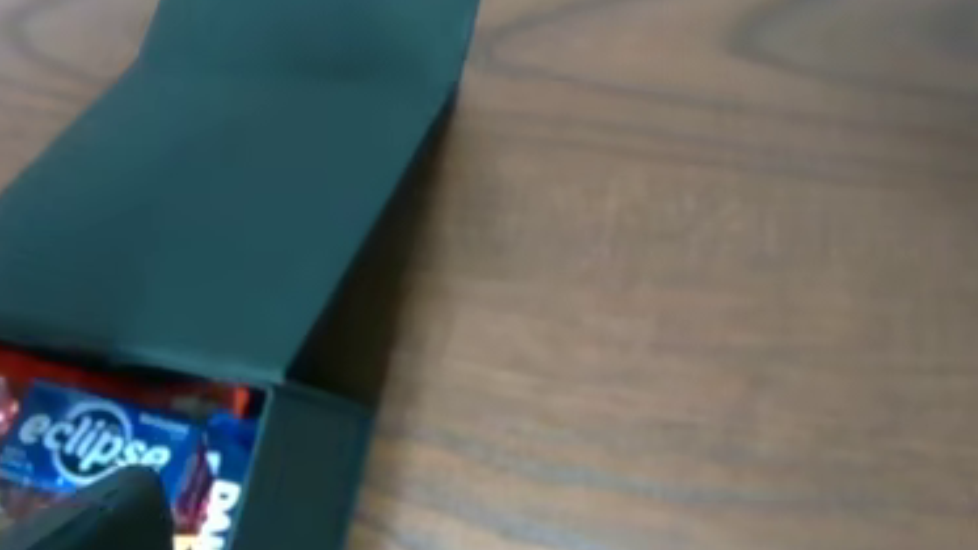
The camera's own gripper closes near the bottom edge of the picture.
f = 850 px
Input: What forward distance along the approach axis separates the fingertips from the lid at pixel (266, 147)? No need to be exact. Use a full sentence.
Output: The gripper's remaining advance to be level with the lid at pixel (266, 147) is 0.31 m.
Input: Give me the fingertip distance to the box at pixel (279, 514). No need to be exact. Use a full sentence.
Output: From the end effector fingertips to the box at pixel (279, 514) it is 0.26 m.
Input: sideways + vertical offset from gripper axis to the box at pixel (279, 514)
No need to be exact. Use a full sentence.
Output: The sideways and vertical offset from the gripper's axis to the box at pixel (279, 514) is 0.11 m left and 0.16 m down.
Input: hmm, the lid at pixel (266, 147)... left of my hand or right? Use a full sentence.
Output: Relative to the end effector, the lid at pixel (266, 147) falls on the left.
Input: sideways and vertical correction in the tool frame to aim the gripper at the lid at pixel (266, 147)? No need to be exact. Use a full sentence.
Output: The alignment correction needed for the lid at pixel (266, 147) in the end effector's frame is 0.15 m left and 0.07 m down.
